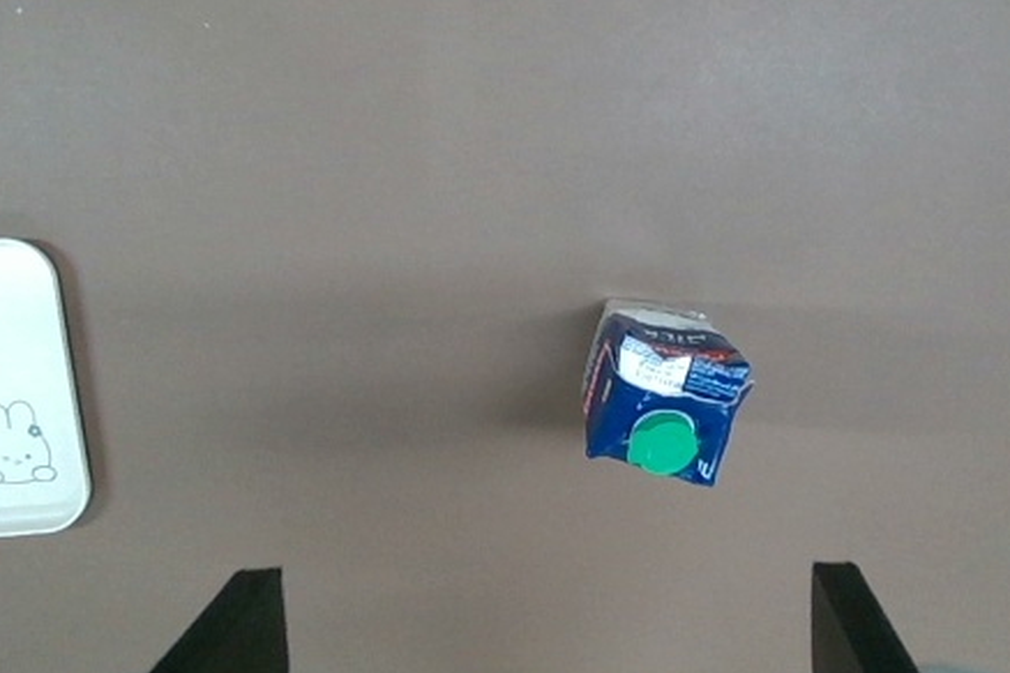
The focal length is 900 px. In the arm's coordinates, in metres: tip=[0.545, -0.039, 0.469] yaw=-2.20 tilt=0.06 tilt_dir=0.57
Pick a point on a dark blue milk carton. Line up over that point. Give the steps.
Dark blue milk carton: at (665, 383)
Where the gripper would land: (622, 275)
Offset right in the image ≈ 0.026 m
Offset up in the image ≈ -0.029 m
Image right, in the arm's axes = (cos(yaw), sin(yaw)) = (cos(-2.20), sin(-2.20)) = (-0.589, -0.808)
Image up, in the arm's axes = (-sin(yaw), cos(yaw)) = (0.808, -0.589)
Move = offset right × image right + offset up × image up = 0.026 × (-0.589, -0.808) + (-0.029) × (0.808, -0.589) = (-0.039, -0.004) m
Goal = tip + move = (0.545, -0.039) + (-0.039, -0.004) = (0.506, -0.043) m
Distance to move = √((-0.039)² + (-0.004)²) = 0.039 m
Lined up before moving (within 0.02 m)? 0.039 ≥ 0.02, so no
